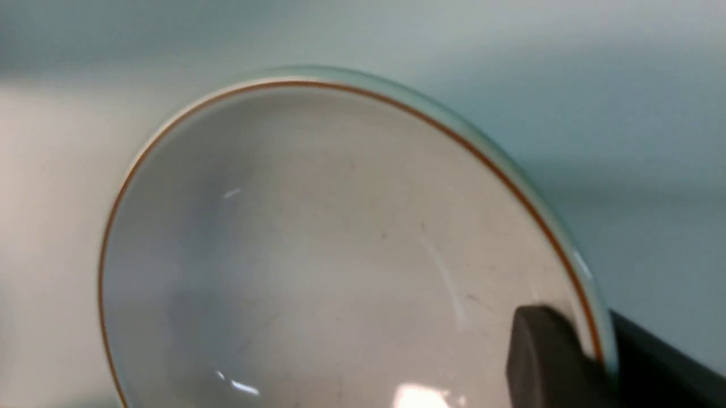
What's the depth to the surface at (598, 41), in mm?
139 millimeters
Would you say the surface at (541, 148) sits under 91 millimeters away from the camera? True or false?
false
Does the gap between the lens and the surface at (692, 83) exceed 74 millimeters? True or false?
true
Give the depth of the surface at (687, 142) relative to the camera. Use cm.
14.5 centimeters
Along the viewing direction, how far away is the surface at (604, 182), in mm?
150 millimeters
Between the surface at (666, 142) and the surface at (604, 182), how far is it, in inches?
0.8 inches
